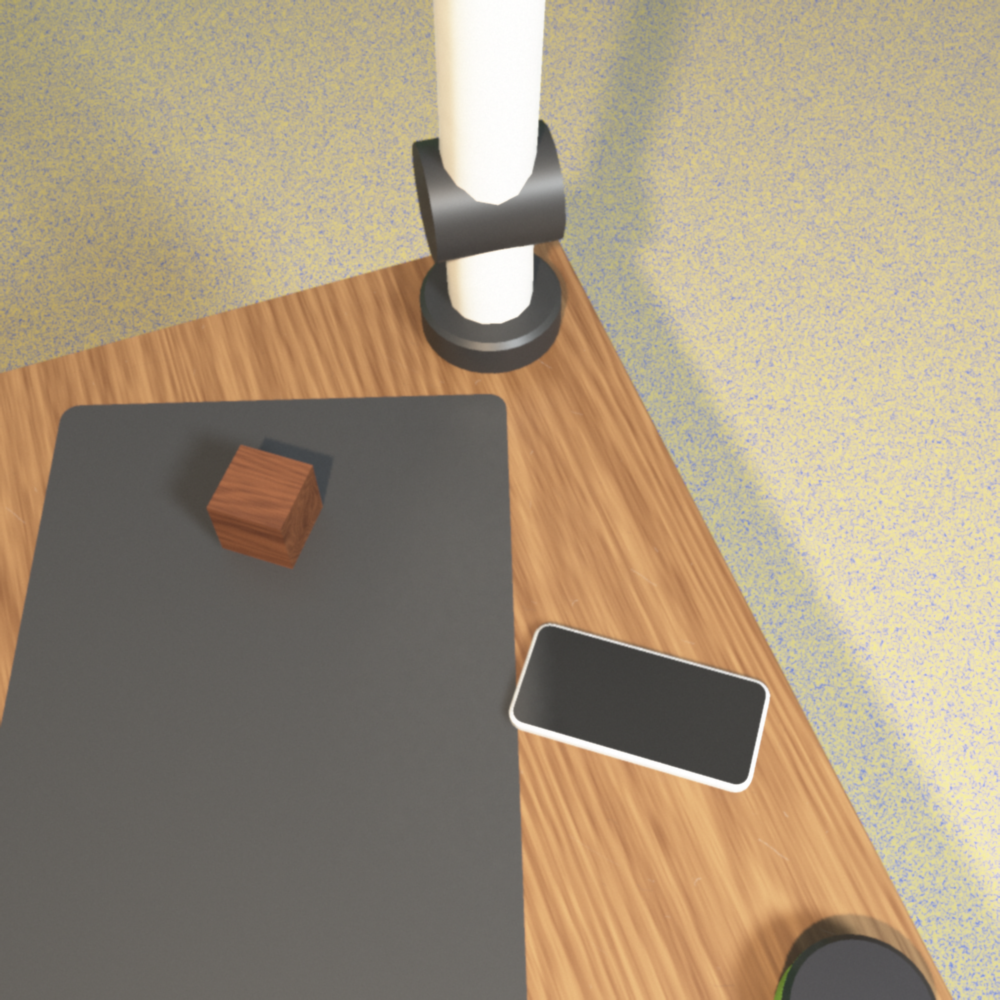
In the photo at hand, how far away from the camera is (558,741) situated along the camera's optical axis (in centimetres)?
79.5

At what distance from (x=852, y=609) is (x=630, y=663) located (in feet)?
3.37

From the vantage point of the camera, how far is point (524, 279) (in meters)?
0.91

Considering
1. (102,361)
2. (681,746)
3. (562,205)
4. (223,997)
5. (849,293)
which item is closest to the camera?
(223,997)

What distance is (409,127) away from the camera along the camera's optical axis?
2274 mm

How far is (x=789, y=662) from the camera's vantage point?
171.4 centimetres

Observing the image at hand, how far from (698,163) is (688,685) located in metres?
1.60

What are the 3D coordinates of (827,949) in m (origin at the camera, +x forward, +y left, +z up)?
(0.693, -0.179, -0.245)

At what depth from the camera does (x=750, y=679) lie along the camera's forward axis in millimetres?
806

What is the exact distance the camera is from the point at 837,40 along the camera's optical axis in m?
2.38

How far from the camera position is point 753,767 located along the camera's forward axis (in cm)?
77.6

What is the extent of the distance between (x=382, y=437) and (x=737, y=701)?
314 mm

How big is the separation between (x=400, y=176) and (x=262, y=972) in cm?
170.4

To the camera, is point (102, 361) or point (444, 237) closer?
point (444, 237)

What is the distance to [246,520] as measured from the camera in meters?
0.82

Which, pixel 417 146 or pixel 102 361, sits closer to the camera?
pixel 417 146

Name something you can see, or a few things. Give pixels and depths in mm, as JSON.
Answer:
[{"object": "phone", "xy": [641, 707], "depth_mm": 796}]

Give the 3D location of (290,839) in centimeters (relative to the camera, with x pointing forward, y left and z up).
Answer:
(76.3, 12.6, -20.4)
